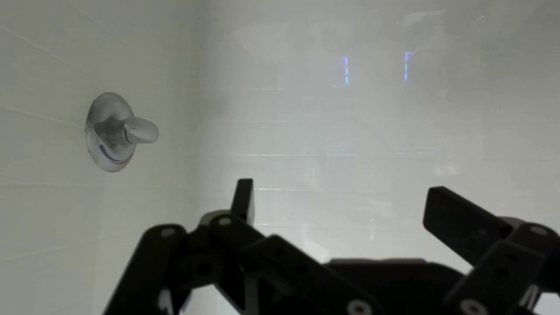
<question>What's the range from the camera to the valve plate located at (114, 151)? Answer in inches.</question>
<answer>Approximately 27.9in</answer>
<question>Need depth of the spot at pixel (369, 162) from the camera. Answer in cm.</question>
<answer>Approximately 95.1cm</answer>
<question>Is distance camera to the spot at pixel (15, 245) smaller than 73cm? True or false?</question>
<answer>True</answer>
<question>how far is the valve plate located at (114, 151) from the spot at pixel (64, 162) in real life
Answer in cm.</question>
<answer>Approximately 12.3cm</answer>
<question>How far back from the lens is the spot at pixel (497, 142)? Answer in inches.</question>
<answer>Approximately 34.8in</answer>
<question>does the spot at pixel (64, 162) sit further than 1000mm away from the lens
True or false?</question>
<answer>False</answer>
